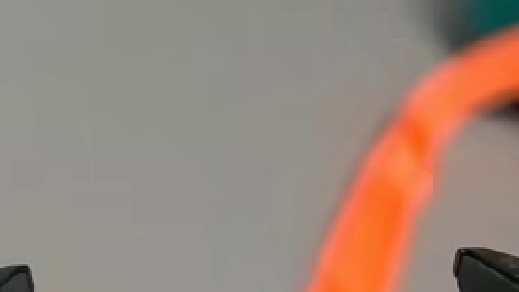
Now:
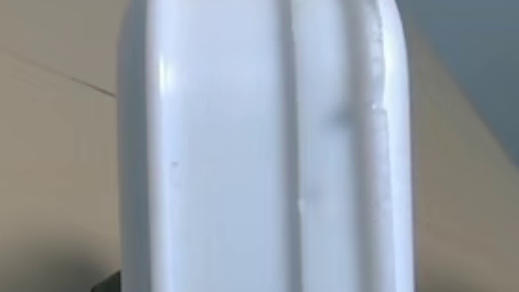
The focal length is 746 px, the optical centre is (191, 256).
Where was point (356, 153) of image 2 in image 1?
out of view
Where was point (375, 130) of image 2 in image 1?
moved
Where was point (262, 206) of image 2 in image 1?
out of view
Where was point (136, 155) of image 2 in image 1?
moved
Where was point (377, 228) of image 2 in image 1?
moved
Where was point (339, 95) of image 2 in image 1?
moved
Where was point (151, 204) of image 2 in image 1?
moved
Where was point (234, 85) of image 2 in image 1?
out of view
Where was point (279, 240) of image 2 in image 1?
out of view
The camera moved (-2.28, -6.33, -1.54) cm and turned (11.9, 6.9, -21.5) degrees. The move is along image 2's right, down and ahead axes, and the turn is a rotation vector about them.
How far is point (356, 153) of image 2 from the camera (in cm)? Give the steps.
Same point in image 1: out of view, so can't triangulate
Depth ≈ 6.8 cm
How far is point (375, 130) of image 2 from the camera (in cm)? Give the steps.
Same point in image 1: it moved, so can't triangulate
Depth ≈ 6.8 cm
